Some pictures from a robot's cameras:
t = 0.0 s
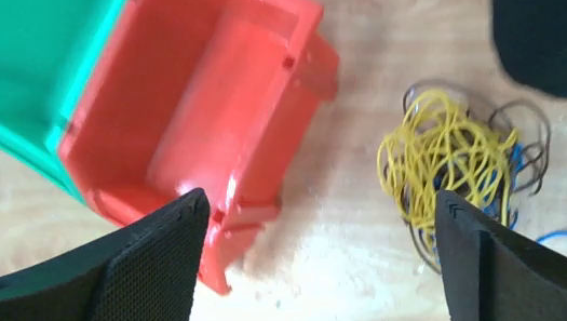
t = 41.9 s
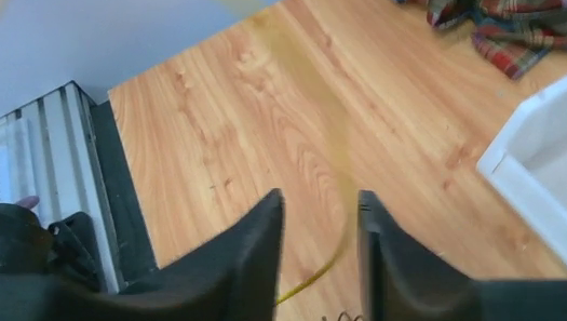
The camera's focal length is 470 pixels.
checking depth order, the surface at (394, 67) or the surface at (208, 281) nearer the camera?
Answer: the surface at (208, 281)
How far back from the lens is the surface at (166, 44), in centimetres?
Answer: 63.2 centimeters
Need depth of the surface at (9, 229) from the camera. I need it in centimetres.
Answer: 33.4 centimeters
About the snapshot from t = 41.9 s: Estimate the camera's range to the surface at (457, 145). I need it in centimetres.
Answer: 40.8 centimeters
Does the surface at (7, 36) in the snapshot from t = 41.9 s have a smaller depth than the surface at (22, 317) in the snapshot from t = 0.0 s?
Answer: no
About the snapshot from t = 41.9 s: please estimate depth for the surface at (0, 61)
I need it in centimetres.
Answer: 57.4 centimeters
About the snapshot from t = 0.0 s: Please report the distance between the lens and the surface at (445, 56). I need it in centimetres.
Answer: 28.4 centimeters
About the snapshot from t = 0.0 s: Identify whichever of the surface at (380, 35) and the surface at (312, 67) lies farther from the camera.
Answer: the surface at (380, 35)
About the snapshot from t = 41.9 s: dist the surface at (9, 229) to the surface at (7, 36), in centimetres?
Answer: 31.7 centimeters
